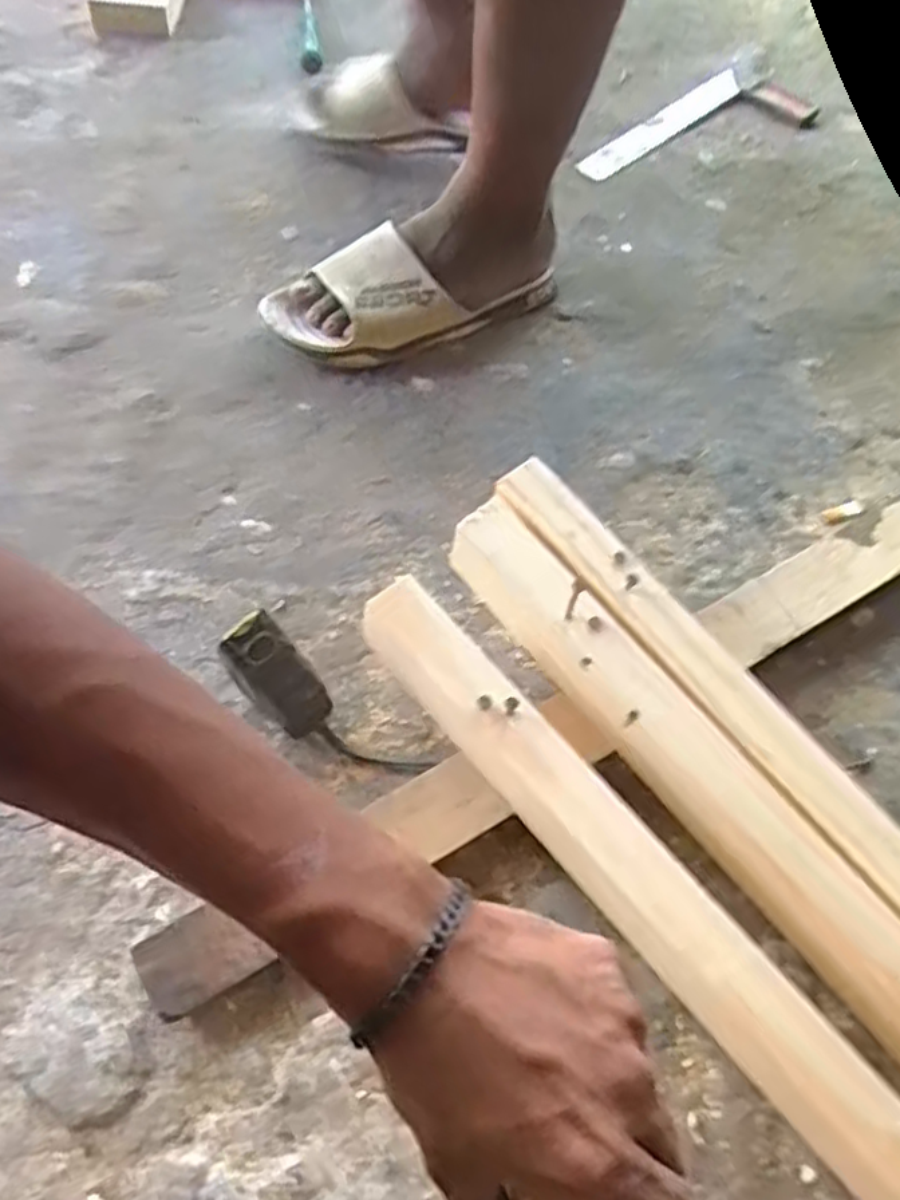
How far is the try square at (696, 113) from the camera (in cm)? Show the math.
Edges: (575, 168), (814, 105)
True size ≈ 28.8 cm
Size in the image = √((814 − 575)² + (168 − 105)²) = 247 px
Focal length ≈ 880 px
Depth = focal length × true size ÷ size in the image = 880 × 28.8 ÷ 247 = 102.6 cm
